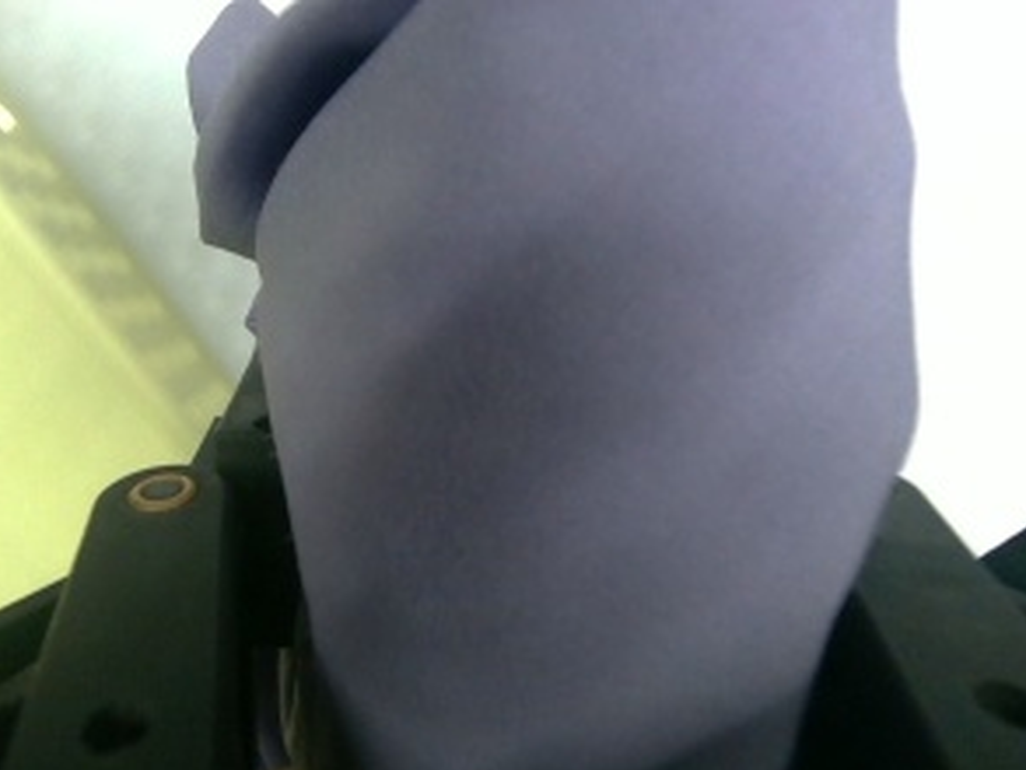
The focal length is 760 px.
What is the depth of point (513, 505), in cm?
6.1
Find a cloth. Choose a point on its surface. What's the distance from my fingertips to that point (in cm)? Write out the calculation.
Where the fingertips would meet: pixel (464, 387), depth ~ 10.8 cm
Cloth: pixel (583, 404), depth ~ 5.8 cm
Ahead = object depth - fingertip depth = 5.8 - 10.8 = -5.0 cm
Right of the fingertips ~ 0.7 cm
Down from the fingertips ~ 0.3 cm
Distance = sqrt(ahead**2 + right**2 + down**2) = sqrt((-5.0)**2 + 0.7**2 + 0.3**2) = 5.1 cm
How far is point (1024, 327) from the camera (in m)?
0.254
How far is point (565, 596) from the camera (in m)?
0.061
